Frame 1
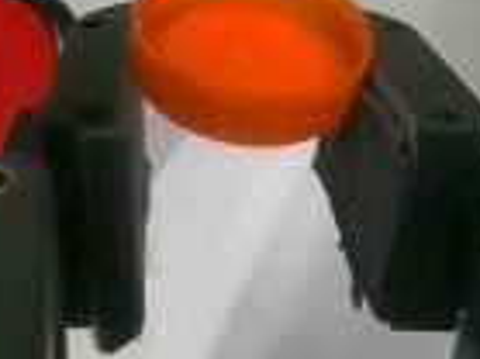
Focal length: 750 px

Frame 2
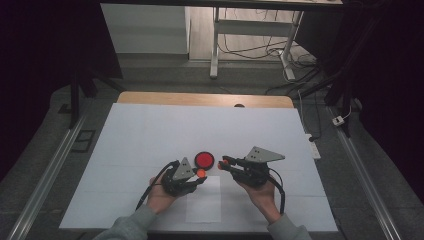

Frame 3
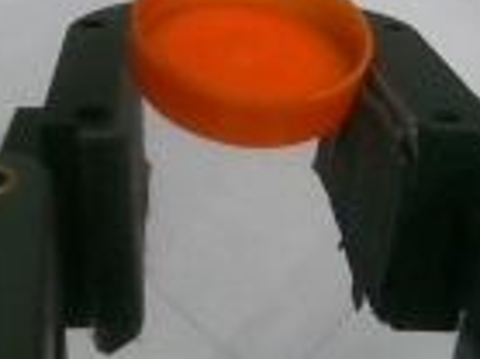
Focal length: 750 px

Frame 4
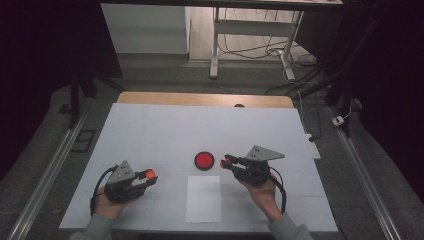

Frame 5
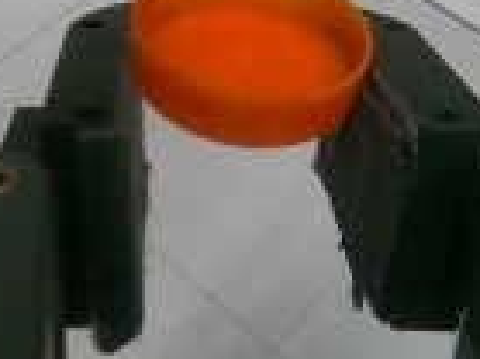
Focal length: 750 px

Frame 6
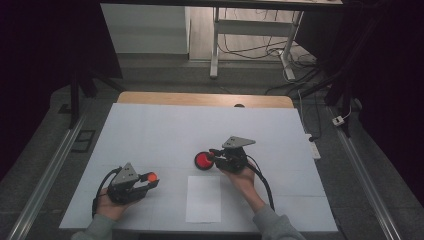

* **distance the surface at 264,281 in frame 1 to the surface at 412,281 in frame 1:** 8.1 cm
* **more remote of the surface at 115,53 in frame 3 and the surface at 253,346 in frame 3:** the surface at 253,346 in frame 3
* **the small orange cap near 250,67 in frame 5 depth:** 10.1 cm
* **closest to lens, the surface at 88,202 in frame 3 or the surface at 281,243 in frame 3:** the surface at 88,202 in frame 3
